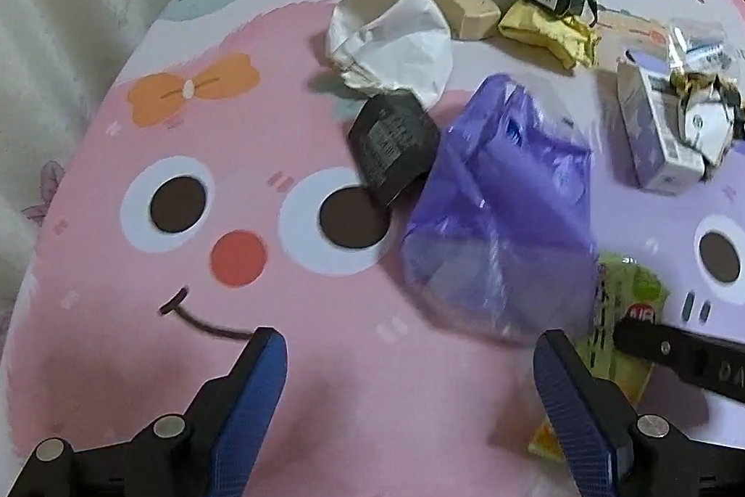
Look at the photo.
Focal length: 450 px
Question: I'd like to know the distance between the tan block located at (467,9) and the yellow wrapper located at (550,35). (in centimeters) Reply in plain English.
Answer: Straight-line distance, the tan block located at (467,9) to the yellow wrapper located at (550,35): 6.5 cm.

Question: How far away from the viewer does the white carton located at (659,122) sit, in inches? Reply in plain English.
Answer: The white carton located at (659,122) lies at roughly 9.8 in from the camera.

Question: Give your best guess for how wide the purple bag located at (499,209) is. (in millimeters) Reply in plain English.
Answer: The purple bag located at (499,209) measures 82 mm across.

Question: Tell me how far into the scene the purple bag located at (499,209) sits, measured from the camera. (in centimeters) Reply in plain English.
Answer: In this image, the depth of the purple bag located at (499,209) is roughly 20.2 cm.

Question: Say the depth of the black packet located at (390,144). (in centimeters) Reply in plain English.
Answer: In camera coordinates, the black packet located at (390,144) has a depth of 24.1 cm.

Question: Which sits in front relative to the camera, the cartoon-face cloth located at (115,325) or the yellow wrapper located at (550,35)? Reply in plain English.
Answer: Weighing the cartoon-face cloth located at (115,325) against the yellow wrapper located at (550,35) for camera distance, the nearer is the cartoon-face cloth.

